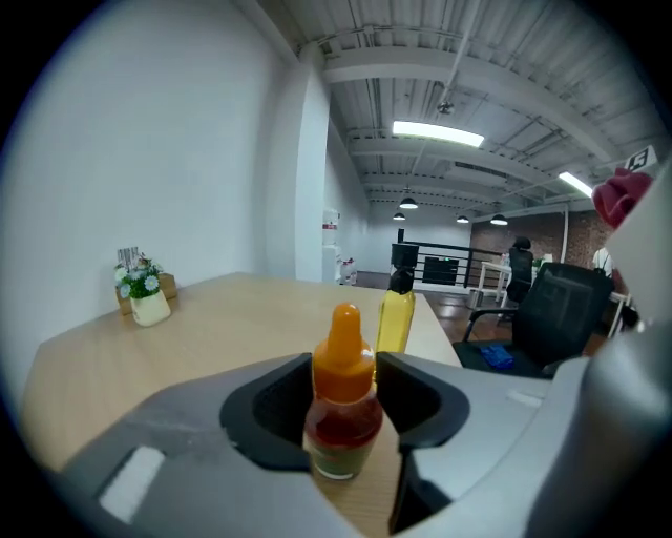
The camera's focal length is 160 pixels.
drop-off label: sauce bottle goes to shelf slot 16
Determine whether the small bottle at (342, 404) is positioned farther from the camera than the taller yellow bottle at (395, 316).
No.
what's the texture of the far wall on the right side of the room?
exposed brick
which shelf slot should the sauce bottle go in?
slot 16
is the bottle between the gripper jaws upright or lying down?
upright
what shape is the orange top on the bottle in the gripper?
It's a tapered nozzle that widens towards the base and has a rounded tip.
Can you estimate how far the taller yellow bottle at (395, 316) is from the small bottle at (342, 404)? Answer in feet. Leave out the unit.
0.4
